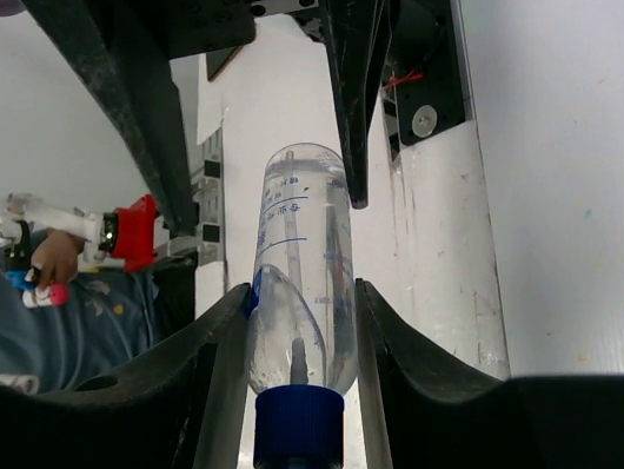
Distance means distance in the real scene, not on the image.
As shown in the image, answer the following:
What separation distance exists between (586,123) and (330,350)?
0.291 m

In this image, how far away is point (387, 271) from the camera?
46.4 centimetres

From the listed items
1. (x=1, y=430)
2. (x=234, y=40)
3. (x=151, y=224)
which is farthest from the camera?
(x=151, y=224)

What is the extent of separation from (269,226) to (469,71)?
1.081 feet

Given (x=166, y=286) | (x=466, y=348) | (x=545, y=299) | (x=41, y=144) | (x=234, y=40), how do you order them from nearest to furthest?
(x=234, y=40)
(x=545, y=299)
(x=466, y=348)
(x=166, y=286)
(x=41, y=144)

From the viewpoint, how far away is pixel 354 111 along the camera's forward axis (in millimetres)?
148

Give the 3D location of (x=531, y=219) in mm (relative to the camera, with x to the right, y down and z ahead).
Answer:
(165, -11, 345)

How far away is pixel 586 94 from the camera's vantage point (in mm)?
319

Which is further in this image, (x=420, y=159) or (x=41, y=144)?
(x=41, y=144)

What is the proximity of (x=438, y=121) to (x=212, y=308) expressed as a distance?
0.361m

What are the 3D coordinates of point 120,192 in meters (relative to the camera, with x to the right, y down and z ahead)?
(-0.537, -0.117, 1.312)

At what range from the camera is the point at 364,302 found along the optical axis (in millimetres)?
122

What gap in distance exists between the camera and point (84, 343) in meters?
0.927

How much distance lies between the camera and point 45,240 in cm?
92.5

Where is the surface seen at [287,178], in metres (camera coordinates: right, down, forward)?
(-0.008, -0.019, 0.158)

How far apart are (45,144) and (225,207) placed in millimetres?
645

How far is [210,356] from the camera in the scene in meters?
0.089

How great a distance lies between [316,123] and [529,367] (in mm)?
387

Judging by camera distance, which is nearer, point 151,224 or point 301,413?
point 301,413

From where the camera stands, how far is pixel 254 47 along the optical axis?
2.527 feet

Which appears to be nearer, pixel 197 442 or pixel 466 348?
pixel 197 442

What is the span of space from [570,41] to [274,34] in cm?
48.9

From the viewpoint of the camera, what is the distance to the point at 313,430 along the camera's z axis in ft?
0.364
